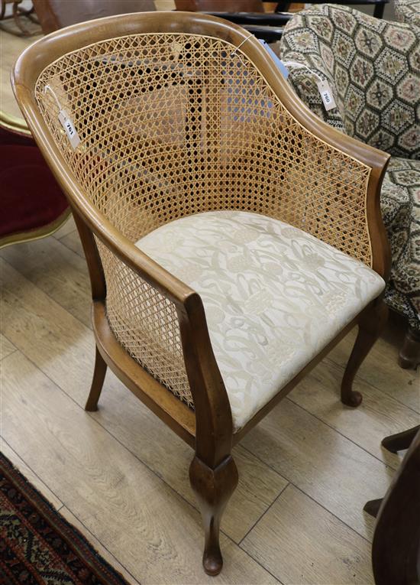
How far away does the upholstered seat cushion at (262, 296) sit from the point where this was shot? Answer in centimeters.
~131.0 cm
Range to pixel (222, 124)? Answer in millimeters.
~1496 mm
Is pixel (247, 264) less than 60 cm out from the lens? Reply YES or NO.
NO
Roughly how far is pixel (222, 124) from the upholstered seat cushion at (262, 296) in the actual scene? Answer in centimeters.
~38.3 cm
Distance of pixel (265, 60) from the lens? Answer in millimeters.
~1421 mm
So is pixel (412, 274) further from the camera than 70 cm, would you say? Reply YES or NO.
YES
